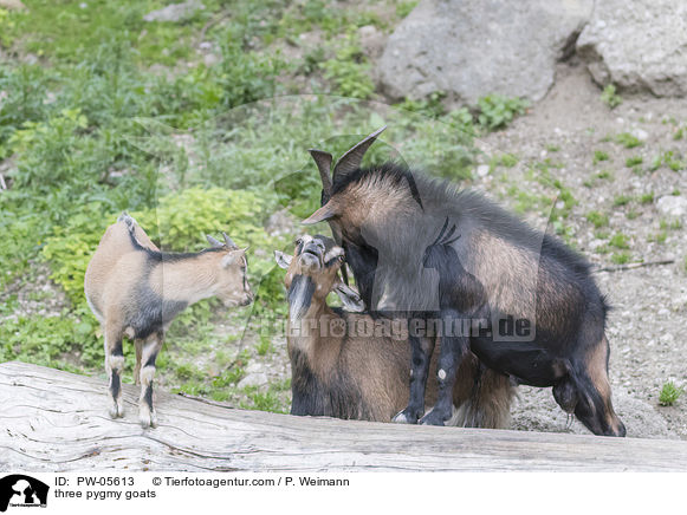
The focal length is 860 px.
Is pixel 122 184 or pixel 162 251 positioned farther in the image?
pixel 122 184

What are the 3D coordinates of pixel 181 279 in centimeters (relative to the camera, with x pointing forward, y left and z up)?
(510, 96, -13)

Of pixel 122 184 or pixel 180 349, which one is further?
pixel 122 184

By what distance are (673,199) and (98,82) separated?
700 cm

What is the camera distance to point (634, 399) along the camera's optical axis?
666 centimetres

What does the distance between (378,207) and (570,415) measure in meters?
2.07

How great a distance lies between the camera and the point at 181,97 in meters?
10.9

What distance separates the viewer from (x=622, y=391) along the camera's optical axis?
680 cm

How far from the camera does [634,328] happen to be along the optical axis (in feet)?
25.0

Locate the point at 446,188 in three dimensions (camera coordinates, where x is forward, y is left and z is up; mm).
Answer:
(5492, -657, 442)

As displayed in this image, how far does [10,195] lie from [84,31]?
3.92 meters

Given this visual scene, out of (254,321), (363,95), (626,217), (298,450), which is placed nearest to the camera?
(298,450)

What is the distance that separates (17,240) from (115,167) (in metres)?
1.56

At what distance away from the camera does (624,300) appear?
800 cm

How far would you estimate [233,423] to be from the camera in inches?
205

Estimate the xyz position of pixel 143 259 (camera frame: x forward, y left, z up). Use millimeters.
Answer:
(5196, 1207, -11)

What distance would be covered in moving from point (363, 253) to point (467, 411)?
4.56 feet

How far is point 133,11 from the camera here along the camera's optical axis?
493 inches

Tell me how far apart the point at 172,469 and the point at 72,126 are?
6.06 meters

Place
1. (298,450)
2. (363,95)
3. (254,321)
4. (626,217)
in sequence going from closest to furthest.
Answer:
(298,450)
(254,321)
(626,217)
(363,95)

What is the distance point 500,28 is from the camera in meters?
10.8

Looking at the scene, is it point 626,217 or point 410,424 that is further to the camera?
point 626,217

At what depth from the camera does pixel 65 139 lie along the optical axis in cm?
974
